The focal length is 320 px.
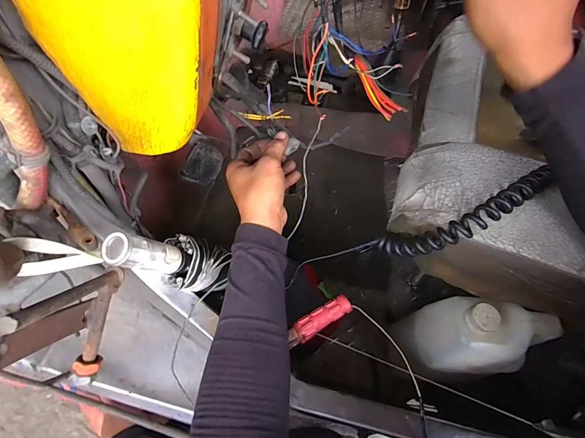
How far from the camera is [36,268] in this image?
257 millimetres

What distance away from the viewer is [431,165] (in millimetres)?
389

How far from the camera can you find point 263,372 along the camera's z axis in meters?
0.296

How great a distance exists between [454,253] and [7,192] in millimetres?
427

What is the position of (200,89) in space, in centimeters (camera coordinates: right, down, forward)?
(-7.0, -9.9, 24.7)

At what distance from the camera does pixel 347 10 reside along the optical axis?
1387 mm

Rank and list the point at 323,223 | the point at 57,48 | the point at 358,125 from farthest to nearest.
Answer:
the point at 358,125, the point at 323,223, the point at 57,48

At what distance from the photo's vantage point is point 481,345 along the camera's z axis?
37.7 cm

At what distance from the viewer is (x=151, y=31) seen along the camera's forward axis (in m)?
0.203

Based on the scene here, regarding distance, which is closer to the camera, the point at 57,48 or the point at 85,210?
the point at 57,48

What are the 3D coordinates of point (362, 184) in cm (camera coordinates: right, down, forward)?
(18.5, -9.0, 85.4)

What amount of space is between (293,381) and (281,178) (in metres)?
0.227

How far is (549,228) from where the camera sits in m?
0.330

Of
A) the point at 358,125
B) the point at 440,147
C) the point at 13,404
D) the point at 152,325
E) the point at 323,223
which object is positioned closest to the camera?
the point at 440,147

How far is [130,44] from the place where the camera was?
0.703 ft

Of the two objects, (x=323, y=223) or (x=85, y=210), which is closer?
(x=85, y=210)

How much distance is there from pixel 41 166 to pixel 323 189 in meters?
0.584

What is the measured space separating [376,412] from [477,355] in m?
0.141

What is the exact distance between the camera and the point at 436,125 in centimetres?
43.2

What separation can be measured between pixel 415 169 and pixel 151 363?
57.7cm

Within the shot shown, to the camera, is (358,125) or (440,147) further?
(358,125)

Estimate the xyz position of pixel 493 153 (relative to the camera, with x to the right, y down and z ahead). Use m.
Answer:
(0.232, -0.075, 0.374)

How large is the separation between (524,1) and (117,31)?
0.252 meters
